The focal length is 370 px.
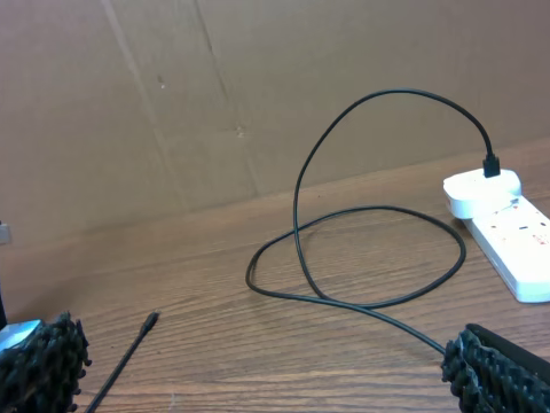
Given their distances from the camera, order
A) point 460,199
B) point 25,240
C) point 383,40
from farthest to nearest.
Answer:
point 25,240 → point 383,40 → point 460,199

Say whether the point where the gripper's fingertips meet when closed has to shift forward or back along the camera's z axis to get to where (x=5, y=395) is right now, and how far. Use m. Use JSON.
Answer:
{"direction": "back", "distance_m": 0.029}

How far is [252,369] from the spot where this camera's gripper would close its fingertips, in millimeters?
254

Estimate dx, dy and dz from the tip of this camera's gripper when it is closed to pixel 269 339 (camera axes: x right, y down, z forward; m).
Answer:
(-0.005, 0.090, 0.255)

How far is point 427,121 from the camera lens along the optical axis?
56.6cm

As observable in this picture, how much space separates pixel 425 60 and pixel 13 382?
585 mm

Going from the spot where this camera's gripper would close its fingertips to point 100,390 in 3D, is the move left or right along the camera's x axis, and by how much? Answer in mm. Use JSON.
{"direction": "left", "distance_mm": 167}

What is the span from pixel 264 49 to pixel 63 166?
0.435 metres

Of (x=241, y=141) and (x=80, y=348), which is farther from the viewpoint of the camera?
(x=241, y=141)

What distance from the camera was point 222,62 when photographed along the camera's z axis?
574 millimetres

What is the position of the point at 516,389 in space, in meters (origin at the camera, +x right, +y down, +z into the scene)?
(0.049, 0.037, 0.074)

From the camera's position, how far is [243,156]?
0.635 meters

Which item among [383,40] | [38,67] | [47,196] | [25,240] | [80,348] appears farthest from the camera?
[25,240]

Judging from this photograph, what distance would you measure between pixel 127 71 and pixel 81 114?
0.396 feet

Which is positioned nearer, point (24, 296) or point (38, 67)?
point (24, 296)

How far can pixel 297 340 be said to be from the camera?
0.340 m

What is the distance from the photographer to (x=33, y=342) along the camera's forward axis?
0.077m

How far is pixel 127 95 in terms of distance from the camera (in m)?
0.620

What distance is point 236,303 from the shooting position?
1.350 ft

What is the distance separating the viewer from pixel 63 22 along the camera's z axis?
23.00 inches

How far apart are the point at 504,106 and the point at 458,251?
0.958ft

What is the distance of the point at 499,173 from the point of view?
0.375 metres

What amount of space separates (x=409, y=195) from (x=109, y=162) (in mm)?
519

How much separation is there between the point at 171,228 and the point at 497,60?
1.855ft

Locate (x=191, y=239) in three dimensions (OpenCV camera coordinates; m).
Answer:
(-0.130, 0.051, 0.586)

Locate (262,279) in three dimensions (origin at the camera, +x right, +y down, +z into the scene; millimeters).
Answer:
(-14, 85, 437)

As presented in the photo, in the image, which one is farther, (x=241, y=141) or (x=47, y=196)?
(x=47, y=196)
